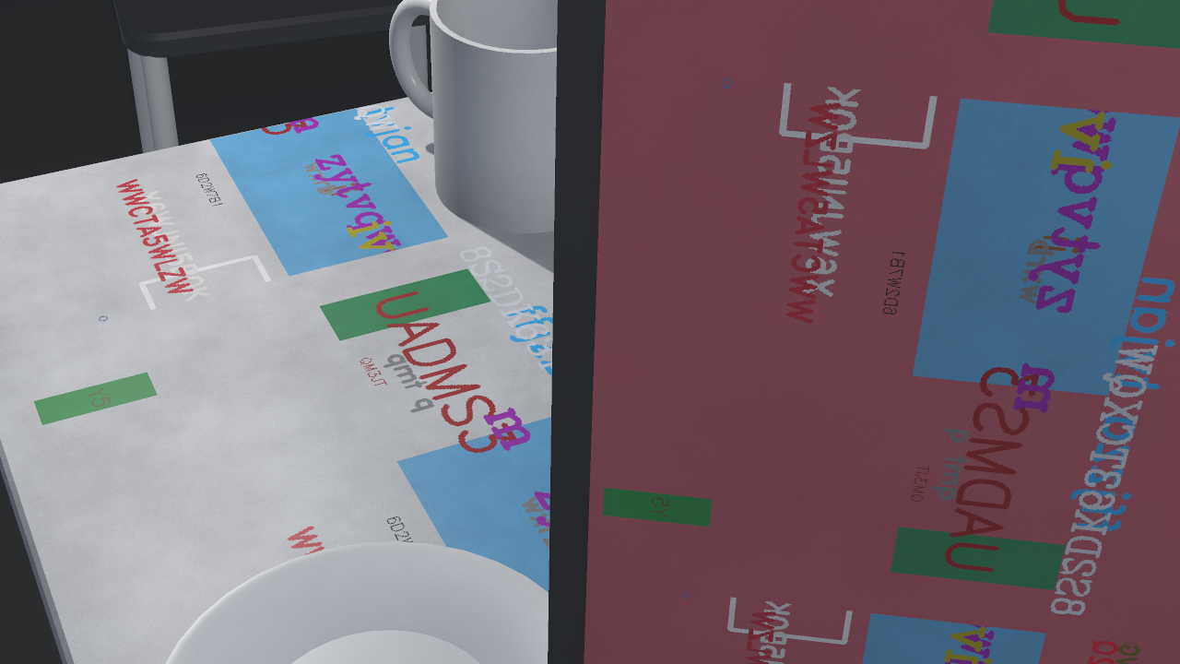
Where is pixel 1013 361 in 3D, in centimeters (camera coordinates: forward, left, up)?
(36.2, -8.6, -0.6)

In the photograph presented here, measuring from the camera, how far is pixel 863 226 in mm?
347

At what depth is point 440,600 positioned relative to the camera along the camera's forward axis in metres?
0.622

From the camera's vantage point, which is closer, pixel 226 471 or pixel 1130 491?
pixel 1130 491

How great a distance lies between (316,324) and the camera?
0.762 meters

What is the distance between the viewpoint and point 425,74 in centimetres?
252.9

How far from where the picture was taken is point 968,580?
400 mm

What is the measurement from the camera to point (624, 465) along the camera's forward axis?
1.289 ft

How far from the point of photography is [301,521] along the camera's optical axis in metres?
0.666

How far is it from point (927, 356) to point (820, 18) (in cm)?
8.0

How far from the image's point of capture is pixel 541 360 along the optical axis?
746mm

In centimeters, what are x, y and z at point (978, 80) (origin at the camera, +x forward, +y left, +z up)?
(32.5, -7.1, 4.6)

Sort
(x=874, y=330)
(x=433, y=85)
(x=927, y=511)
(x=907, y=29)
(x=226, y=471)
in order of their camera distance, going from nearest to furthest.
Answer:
(x=907, y=29) < (x=874, y=330) < (x=927, y=511) < (x=226, y=471) < (x=433, y=85)

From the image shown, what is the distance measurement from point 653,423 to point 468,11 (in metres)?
0.482

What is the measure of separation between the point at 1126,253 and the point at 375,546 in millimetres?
356

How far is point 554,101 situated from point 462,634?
0.871 ft

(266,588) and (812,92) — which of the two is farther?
(266,588)

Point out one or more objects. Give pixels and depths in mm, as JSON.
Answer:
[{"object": "mug", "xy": [488, 106], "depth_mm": 783}]
